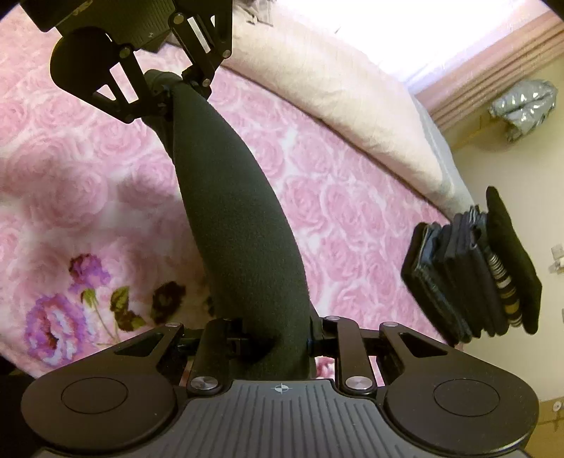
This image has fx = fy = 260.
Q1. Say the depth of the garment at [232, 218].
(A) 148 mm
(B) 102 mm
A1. (B) 102 mm

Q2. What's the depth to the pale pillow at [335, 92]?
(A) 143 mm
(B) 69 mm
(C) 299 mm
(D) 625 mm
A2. (D) 625 mm

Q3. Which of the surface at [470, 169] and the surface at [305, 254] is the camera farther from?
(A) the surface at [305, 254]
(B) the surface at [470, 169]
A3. (B) the surface at [470, 169]

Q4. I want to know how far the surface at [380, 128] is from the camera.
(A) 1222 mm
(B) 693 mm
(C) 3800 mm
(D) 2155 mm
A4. (B) 693 mm

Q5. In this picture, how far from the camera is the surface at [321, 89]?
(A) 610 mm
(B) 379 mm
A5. (A) 610 mm

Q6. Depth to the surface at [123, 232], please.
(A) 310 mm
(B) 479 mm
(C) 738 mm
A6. (A) 310 mm

